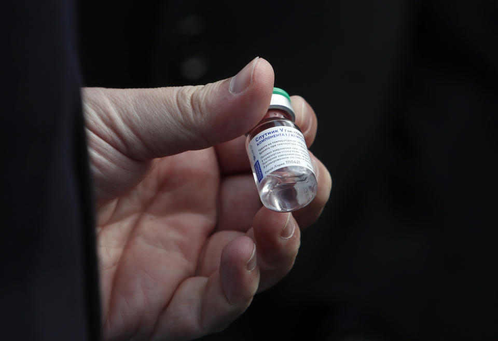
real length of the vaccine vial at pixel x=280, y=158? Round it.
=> 3 centimeters
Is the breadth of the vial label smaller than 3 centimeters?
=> yes
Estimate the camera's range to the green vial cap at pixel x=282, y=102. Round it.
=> 16 centimeters
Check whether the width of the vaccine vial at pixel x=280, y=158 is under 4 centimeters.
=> yes
